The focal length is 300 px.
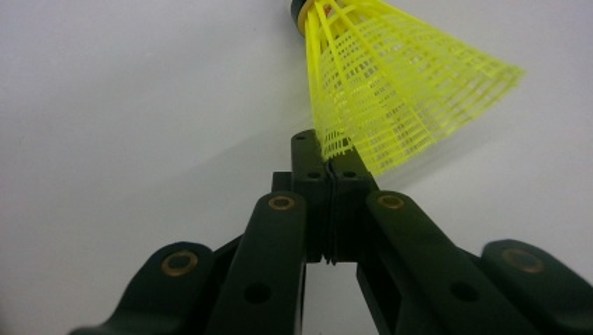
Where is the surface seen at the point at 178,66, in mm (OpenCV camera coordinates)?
(-49, -42, 125)

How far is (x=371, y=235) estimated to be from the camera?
76 mm

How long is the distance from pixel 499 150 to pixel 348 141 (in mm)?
74

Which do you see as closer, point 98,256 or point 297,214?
point 297,214

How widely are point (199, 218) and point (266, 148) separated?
39mm

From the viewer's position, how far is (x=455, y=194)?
5.02 inches

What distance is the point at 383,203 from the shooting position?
8.0cm

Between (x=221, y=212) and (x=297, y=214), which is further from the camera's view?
(x=221, y=212)

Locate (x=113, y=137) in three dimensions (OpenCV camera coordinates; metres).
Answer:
(-0.073, -0.012, 0.121)

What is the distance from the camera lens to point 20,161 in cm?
11.8

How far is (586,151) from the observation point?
5.19 inches

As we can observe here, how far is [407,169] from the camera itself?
5.01 inches

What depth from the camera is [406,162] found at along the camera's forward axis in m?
0.13

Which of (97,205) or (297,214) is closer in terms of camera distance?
(297,214)

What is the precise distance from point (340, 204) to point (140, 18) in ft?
0.37

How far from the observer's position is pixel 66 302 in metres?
0.12

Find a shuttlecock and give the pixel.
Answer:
[390, 84]

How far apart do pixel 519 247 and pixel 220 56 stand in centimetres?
11.9
